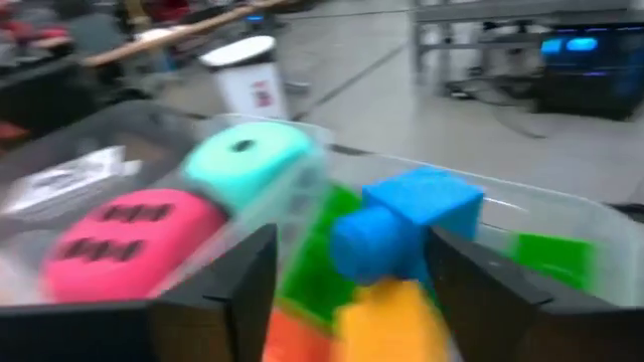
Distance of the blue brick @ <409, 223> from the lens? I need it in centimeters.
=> 11.4 centimeters
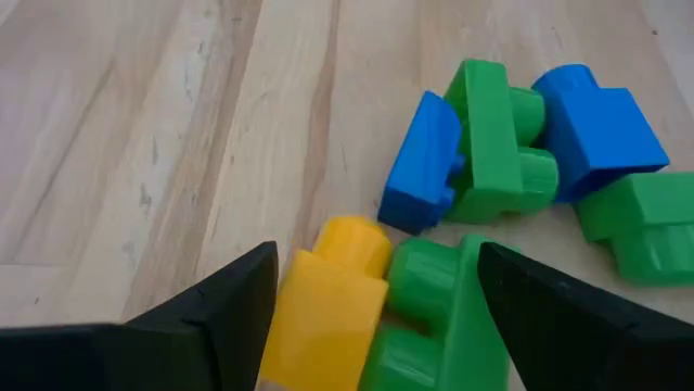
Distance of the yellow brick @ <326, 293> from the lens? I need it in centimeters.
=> 9.8 centimeters
